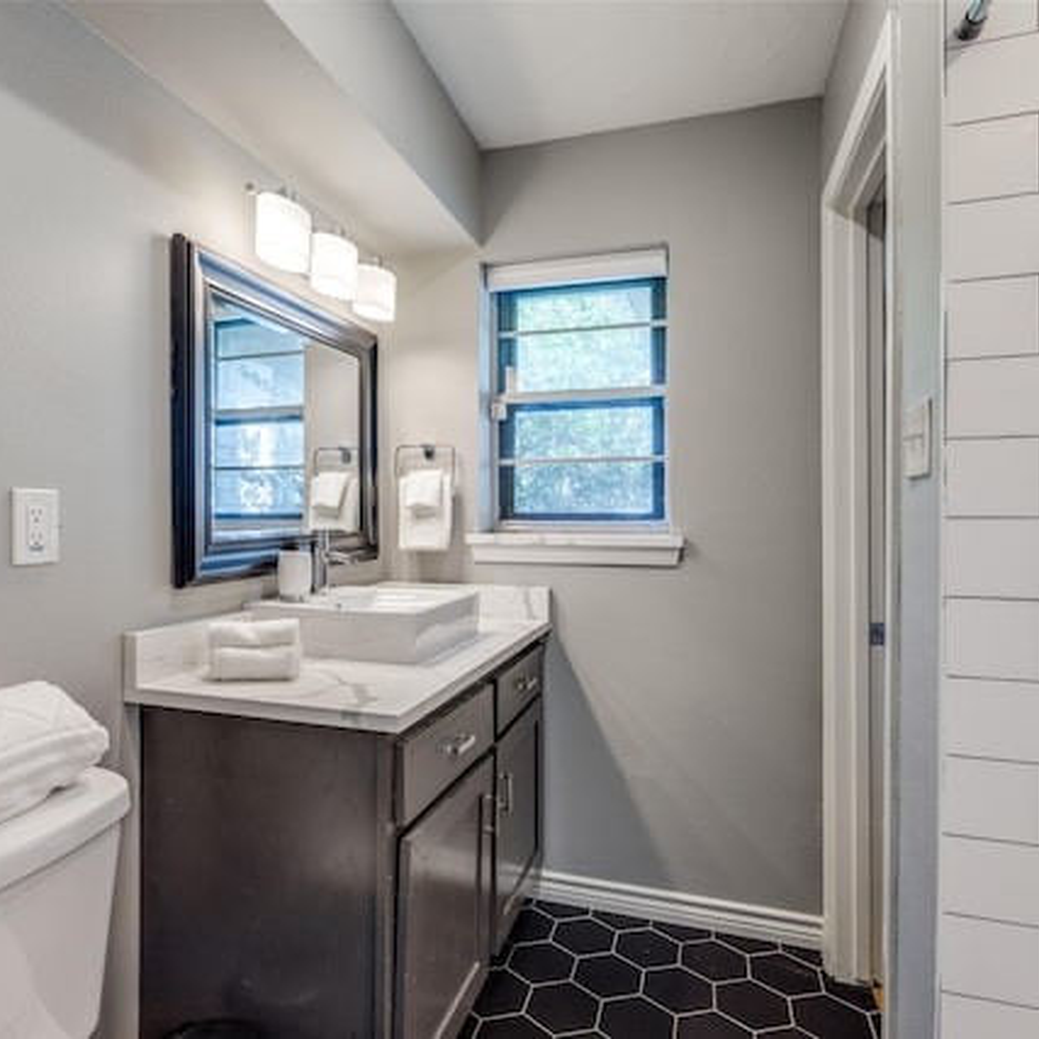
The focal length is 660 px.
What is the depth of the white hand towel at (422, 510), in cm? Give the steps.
Opposite edges: (425, 468), (425, 552)
True size ~ 25.8 cm
Apparent size = 552 - 468 = 84 px
Depth = focal length * true size / apparent size = 660 * 25.8 / 84 = 202.7 cm
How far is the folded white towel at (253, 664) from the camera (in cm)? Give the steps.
Opposite edges: (206, 664), (301, 664)
True size ~ 17.7 cm
Apparent size = 301 - 206 = 95 px
Depth = focal length * true size / apparent size = 660 * 17.7 / 95 = 123.0 cm
